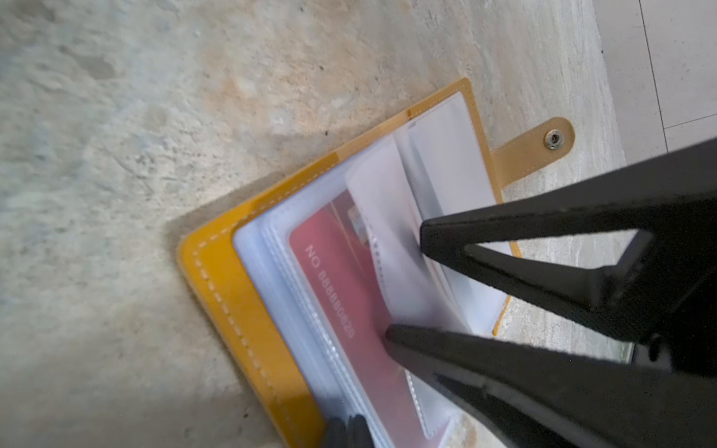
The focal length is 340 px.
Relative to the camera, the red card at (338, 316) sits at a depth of 9.2 cm.
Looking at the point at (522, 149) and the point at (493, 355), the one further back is the point at (522, 149).
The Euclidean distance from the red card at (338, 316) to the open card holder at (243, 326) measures 2.5 cm.
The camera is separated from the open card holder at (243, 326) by 8.0 cm.
